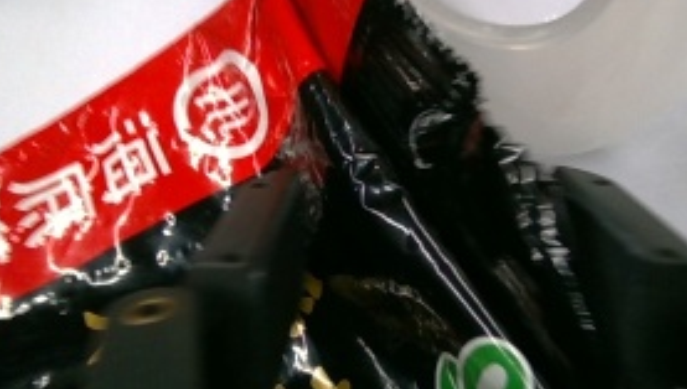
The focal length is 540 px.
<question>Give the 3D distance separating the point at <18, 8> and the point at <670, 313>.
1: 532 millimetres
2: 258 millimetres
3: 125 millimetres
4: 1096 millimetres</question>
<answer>2: 258 millimetres</answer>
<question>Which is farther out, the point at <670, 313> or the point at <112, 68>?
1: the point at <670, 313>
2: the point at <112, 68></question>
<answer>2: the point at <112, 68></answer>
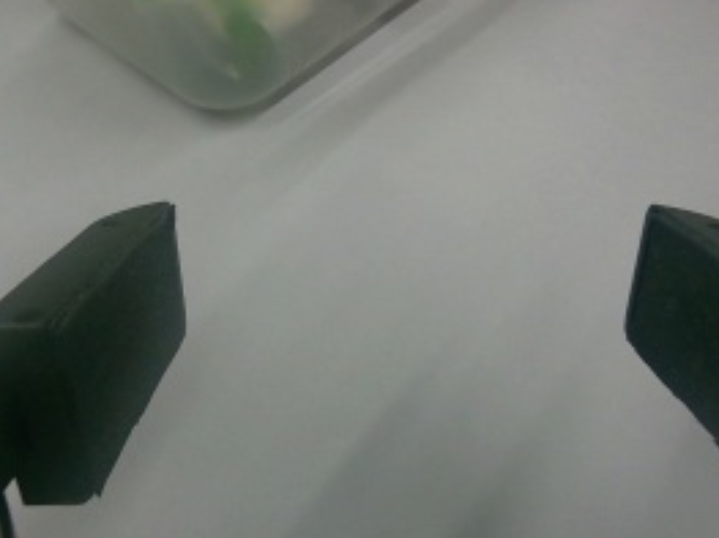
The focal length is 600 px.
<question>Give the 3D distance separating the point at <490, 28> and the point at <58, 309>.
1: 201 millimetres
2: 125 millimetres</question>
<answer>1: 201 millimetres</answer>
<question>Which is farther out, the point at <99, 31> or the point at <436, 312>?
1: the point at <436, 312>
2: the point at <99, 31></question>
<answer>2: the point at <99, 31></answer>
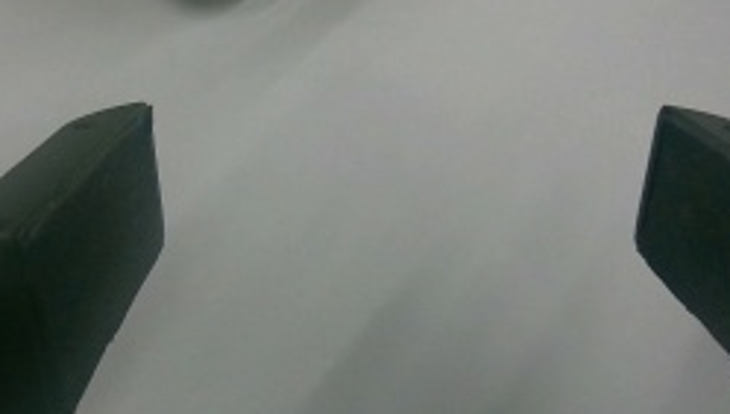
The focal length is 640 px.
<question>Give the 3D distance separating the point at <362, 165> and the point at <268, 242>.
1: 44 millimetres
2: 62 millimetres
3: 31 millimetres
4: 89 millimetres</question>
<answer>3: 31 millimetres</answer>
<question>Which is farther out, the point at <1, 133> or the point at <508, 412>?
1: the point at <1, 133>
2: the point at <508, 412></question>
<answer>1: the point at <1, 133></answer>
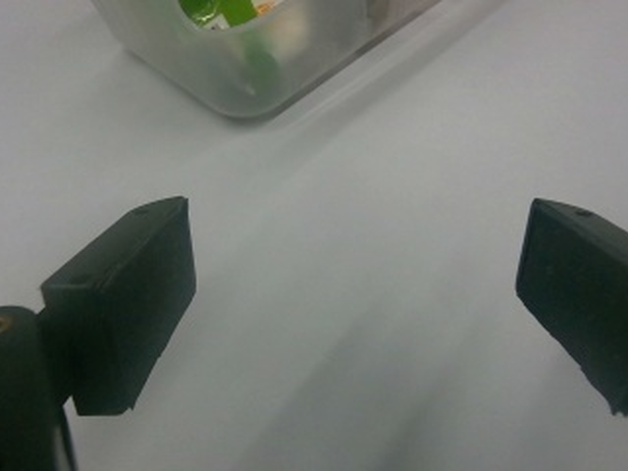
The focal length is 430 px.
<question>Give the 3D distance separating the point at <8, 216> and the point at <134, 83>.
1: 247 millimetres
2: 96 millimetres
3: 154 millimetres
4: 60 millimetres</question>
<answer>2: 96 millimetres</answer>
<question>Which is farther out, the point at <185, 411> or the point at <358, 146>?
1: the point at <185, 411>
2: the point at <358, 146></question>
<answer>2: the point at <358, 146></answer>
